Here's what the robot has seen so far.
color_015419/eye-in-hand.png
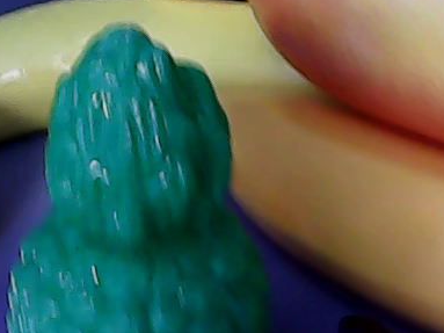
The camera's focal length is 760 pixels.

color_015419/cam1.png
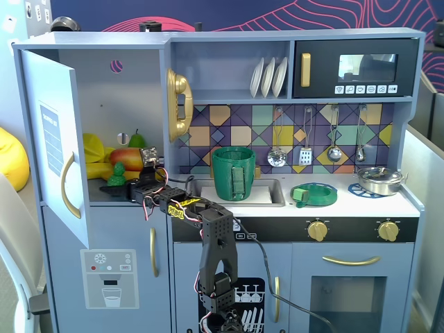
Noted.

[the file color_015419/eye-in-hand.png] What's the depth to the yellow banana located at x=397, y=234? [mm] ~134 mm
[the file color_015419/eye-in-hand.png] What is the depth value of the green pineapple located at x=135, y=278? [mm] ~104 mm
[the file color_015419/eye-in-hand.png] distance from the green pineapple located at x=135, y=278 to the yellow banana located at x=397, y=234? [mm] ~52 mm
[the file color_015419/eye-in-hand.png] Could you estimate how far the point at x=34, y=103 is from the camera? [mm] ~229 mm
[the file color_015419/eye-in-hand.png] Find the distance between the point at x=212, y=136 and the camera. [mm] ~101 mm
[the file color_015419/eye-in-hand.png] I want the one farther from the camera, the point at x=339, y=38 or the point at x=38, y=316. the point at x=339, y=38
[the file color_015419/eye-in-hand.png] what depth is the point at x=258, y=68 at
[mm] ~188 mm
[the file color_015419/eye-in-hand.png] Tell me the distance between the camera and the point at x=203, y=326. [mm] ~106 mm
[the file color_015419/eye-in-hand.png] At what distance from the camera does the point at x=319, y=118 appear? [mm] ~156 mm
